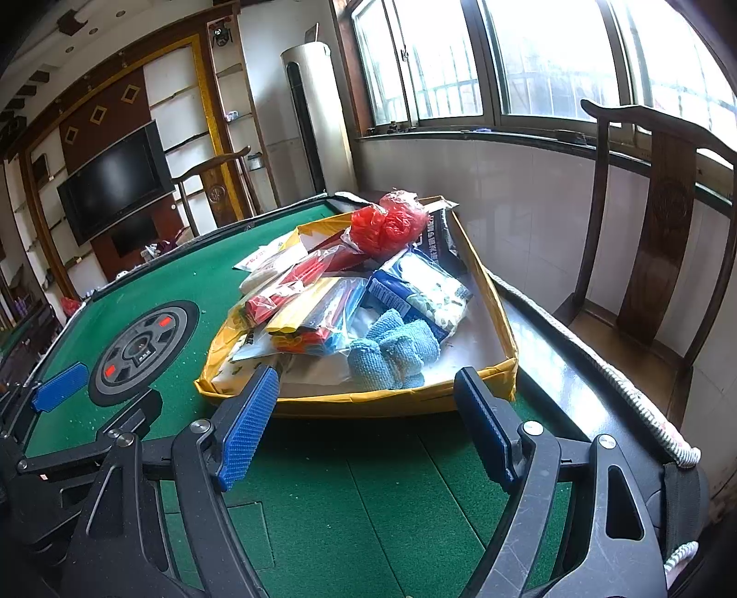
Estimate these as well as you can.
Operator: the depth at the yellow box at [369, 400], in mm? No need to be exact.
Robot: 157
Operator: Which one is deeper in the image, the crumpled red bag at [389, 223] or pixel [432, 306]?
Robot: crumpled red bag at [389, 223]
Operator: The blue-and-white pack at [419, 290] and pixel [342, 220]: which is further from the camera?
Robot: pixel [342, 220]
Operator: Range to the blue cloth at [392, 352], in mm? No need to be exact.
Robot: 174
Operator: How far is pixel [198, 338] from me, looking through this camera, in mm? No need to be exact.
Robot: 319
Operator: Please compute the straight-line distance between the blue-and-white pack at [419, 290] and the blue cloth at [392, 352]. Measure in mm. No need to be exact.
Robot: 65
Operator: How far into the scene is pixel [322, 190], counting from the camera, in mm? No need to be exact.
Robot: 2080
